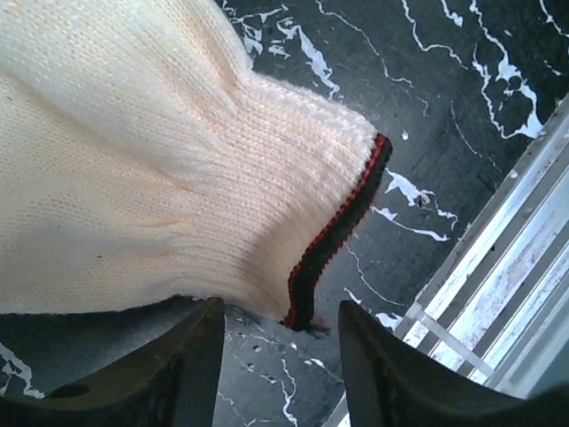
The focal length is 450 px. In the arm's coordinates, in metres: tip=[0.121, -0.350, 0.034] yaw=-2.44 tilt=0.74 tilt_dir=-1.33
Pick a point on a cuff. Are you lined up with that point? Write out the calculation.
Cuff: pixel (321, 250)
Where the gripper would land if lowered straight down: (280, 309)
Offset right in the picture ≈ 0.010 m
Offset up in the picture ≈ 0.021 m
Picture right, in the arm's axes = (cos(yaw), sin(yaw)) = (cos(-2.44), sin(-2.44)) = (-0.764, -0.645)
Picture up, in the arm's axes = (-sin(yaw), cos(yaw)) = (0.645, -0.764)
Move = offset right * picture right + offset up * picture up = 0.010 * (-0.764, -0.645) + 0.021 * (0.645, -0.764) = (0.006, -0.022) m
Target = tip + move = (0.121, -0.350) + (0.006, -0.022) = (0.127, -0.372) m
Length of the move = sqrt(0.006^2 + (-0.022)^2) = 0.023 m
Lined up (within 0.02 m)? 0.023 >= 0.02, so no
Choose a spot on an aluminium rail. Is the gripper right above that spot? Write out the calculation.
Aluminium rail: pixel (533, 261)
Where the gripper would land if lowered straight down: (280, 309)
Offset right in the picture ≈ 0.141 m
Offset up in the picture ≈ -0.001 m
Picture right, in the arm's axes = (cos(yaw), sin(yaw)) = (cos(-2.44), sin(-2.44)) = (-0.764, -0.645)
Picture up, in the arm's axes = (-sin(yaw), cos(yaw)) = (0.645, -0.764)
Move = offset right * picture right + offset up * picture up = 0.141 * (-0.764, -0.645) + (-0.001) * (0.645, -0.764) = (-0.108, -0.090) m
Target = tip + move = (0.121, -0.350) + (-0.108, -0.090) = (0.013, -0.440) m
Length of the move = sqrt((-0.108)^2 + (-0.090)^2) = 0.141 m
Lined up (within 0.02 m)? 0.141 >= 0.02, so no
